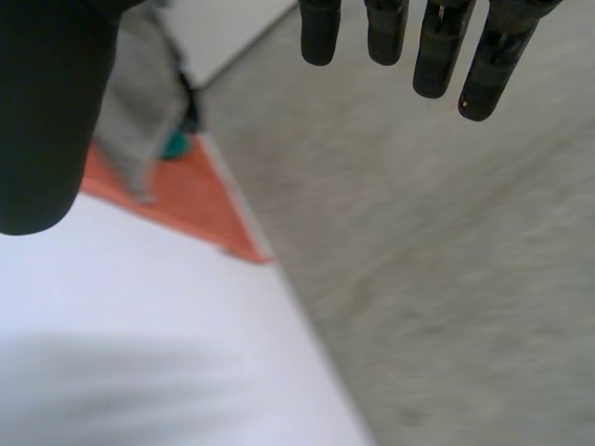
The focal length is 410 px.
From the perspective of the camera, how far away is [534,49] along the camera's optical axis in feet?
2.07

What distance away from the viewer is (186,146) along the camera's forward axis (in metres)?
0.62

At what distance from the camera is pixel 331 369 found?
0.64 m

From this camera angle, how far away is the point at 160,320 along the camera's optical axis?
0.37m

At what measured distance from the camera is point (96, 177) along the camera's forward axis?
1.355ft

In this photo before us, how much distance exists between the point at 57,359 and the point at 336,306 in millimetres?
462

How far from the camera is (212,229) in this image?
56.5 centimetres

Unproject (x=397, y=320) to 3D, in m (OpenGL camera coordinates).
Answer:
(0.150, -0.146, -0.620)

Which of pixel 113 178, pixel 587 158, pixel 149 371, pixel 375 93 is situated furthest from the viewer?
pixel 375 93

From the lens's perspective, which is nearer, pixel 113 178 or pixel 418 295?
pixel 113 178

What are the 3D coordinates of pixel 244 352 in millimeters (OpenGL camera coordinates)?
(-57, -140, -452)

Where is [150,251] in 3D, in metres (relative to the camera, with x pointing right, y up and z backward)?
(-0.149, -0.029, -0.422)

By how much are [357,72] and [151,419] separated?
67.3 cm

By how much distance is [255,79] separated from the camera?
88.6cm

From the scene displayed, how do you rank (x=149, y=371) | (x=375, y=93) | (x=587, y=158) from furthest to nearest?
(x=375, y=93) > (x=587, y=158) > (x=149, y=371)

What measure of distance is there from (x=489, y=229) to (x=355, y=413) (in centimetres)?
33.2

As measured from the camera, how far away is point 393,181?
681 millimetres

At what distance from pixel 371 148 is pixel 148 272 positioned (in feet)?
1.49

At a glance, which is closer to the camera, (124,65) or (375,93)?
(124,65)

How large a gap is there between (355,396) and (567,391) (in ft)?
0.90

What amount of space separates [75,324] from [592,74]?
2.351 feet

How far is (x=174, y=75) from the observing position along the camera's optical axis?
60.2 centimetres

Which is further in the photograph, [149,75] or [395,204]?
[395,204]
